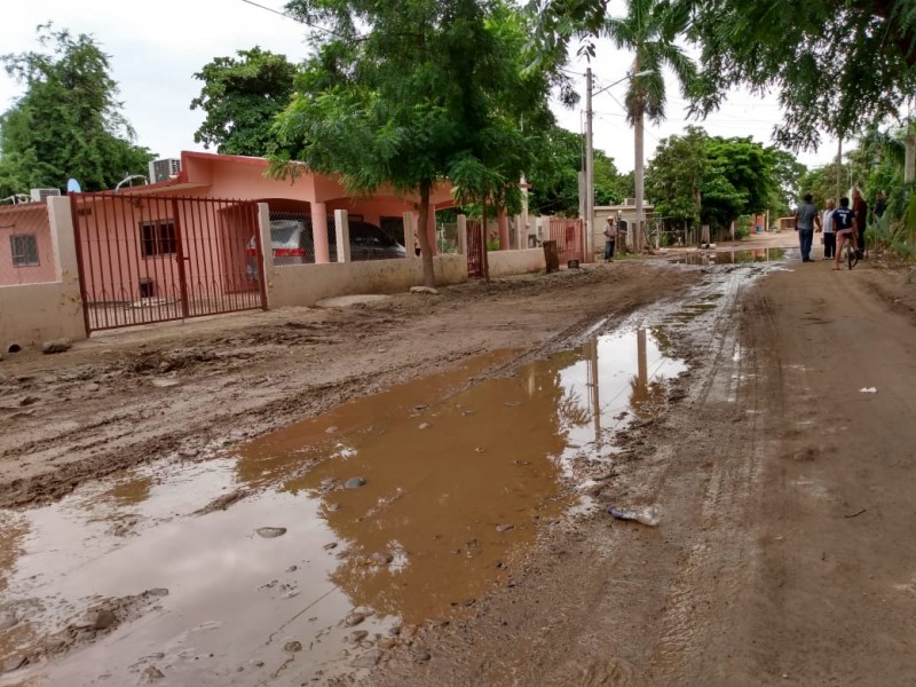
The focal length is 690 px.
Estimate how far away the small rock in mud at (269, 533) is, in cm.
345.7
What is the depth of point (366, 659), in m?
2.383
